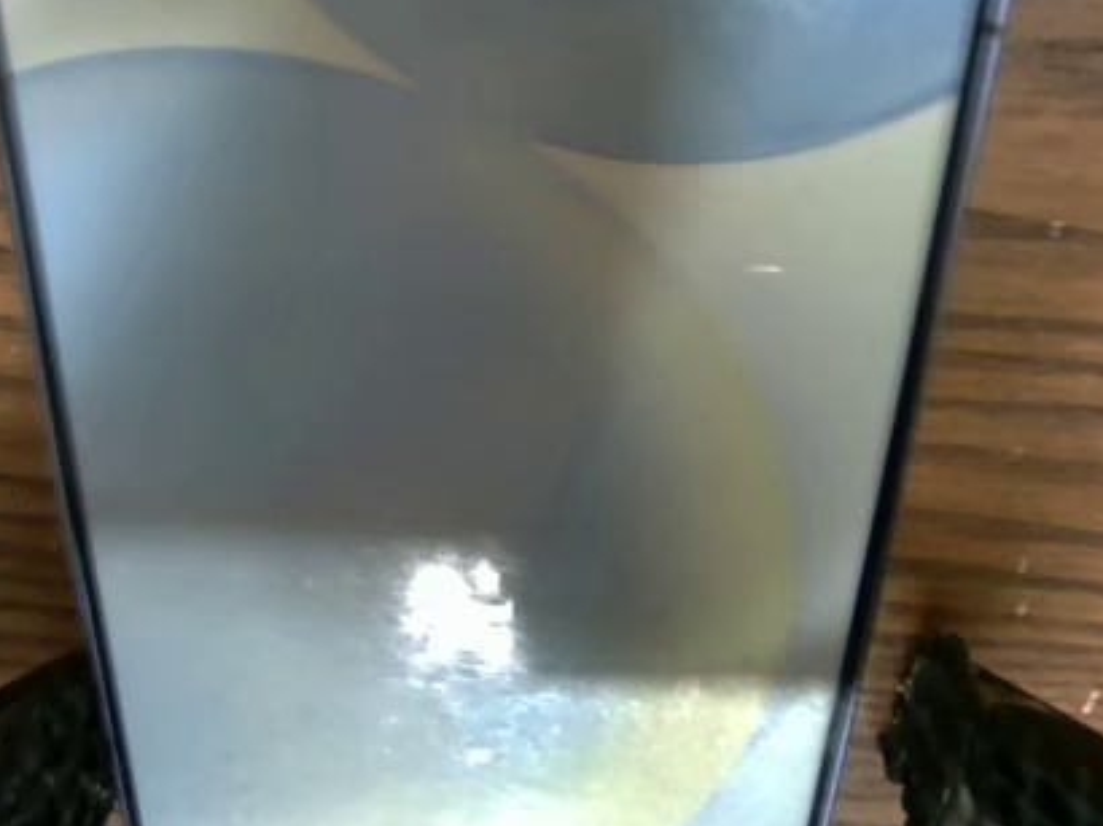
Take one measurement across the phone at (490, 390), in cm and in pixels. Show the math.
Physical size ≈ 8.1 cm
Edges: (47, 390), (916, 390)
Size in pixels = 916 − 47 = 869 px
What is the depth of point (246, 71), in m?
0.070
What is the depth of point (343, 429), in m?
0.081
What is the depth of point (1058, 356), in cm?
8.1
